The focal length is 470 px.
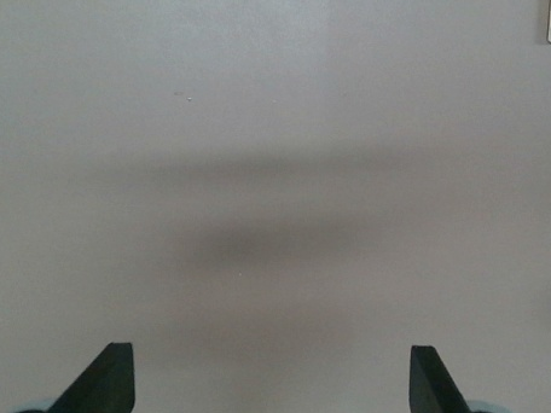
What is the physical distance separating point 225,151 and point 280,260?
14.7 centimetres

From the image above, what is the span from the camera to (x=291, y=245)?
22.38 inches

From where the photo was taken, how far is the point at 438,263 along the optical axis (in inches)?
22.73

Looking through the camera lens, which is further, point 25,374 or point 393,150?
point 25,374

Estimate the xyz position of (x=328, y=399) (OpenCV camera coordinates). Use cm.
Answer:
(7.0, 25.4, 62.9)

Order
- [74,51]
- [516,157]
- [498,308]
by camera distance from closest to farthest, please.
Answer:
[74,51]
[516,157]
[498,308]

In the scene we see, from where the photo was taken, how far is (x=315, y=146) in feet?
1.76

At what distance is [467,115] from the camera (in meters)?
0.53

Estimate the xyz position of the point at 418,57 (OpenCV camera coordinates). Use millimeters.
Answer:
(161, -168, 509)

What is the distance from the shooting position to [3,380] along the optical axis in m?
0.61

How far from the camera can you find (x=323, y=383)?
0.62 metres

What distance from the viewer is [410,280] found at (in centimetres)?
58.3

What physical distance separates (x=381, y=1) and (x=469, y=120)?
0.17 metres

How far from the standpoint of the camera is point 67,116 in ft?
1.72

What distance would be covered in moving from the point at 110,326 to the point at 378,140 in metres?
0.40

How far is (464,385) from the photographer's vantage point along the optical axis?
627 millimetres

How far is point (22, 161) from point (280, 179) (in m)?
0.29

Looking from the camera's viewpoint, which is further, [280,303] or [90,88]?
[280,303]

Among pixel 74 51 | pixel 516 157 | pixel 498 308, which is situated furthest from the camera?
pixel 498 308

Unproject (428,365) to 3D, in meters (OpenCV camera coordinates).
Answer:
(0.044, 0.045, 0.133)

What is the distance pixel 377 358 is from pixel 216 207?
0.29m

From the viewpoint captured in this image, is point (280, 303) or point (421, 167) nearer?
point (421, 167)

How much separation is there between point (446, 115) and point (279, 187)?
0.21 metres
